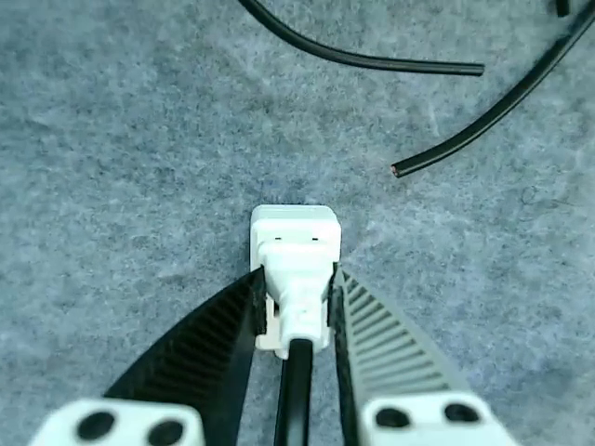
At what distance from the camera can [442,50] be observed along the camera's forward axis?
14.5 cm

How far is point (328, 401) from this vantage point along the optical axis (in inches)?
6.80

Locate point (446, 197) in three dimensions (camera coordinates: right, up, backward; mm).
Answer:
(56, 10, -157)

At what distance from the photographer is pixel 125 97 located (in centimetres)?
13.7

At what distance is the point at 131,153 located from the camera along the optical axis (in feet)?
0.463

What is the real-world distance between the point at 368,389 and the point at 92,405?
51 mm

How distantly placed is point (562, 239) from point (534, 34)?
0.256ft

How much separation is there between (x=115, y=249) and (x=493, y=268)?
14.2 cm

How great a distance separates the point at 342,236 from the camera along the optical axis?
15.5cm

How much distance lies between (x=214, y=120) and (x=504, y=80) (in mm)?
103

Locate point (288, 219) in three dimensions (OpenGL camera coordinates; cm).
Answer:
(-0.3, 0.1, -13.6)

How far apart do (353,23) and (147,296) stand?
0.119 meters

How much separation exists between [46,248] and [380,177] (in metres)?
0.119

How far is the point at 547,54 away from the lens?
0.148 m

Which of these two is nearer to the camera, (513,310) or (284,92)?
(284,92)

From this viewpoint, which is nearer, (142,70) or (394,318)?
(394,318)

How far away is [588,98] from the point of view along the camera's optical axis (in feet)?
0.507

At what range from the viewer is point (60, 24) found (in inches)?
5.13

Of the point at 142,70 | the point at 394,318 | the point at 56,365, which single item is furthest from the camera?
the point at 56,365

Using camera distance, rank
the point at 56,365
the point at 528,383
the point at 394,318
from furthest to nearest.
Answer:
1. the point at 528,383
2. the point at 56,365
3. the point at 394,318

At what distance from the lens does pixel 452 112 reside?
15.0 centimetres

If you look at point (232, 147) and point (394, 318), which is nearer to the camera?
point (394, 318)

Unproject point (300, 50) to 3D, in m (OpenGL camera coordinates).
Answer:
(0.001, 0.057, -0.139)
